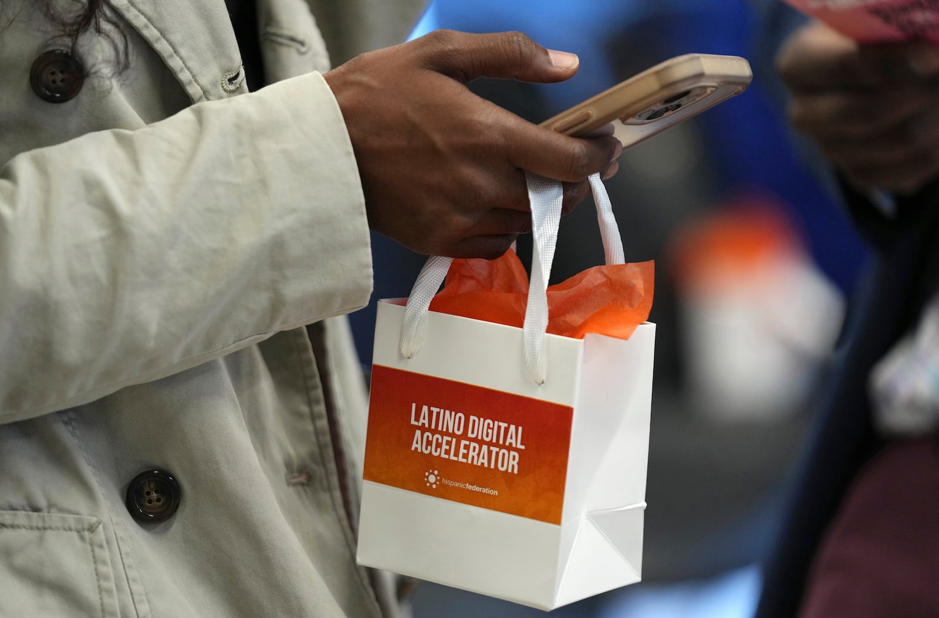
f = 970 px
1. i need the depth for the white gift bag located at (508, 442)
In cm, please. Number only.
49.5
2. What's the as-the-crow-flies distance from the white gift bag located at (508, 442) to the smartphone located at (657, 97), in cm? Number only.
18.5
3. Give me the range from the camera to the smartphone located at (657, 97). In cm, please. Number only.
46.0
4. More than 30 cm between the camera and the orange tissue paper located at (566, 299)? True or false?
True.
5. Q: distance between the orange tissue paper located at (566, 299) and the surface at (570, 123), in cm? Number only.
9.6
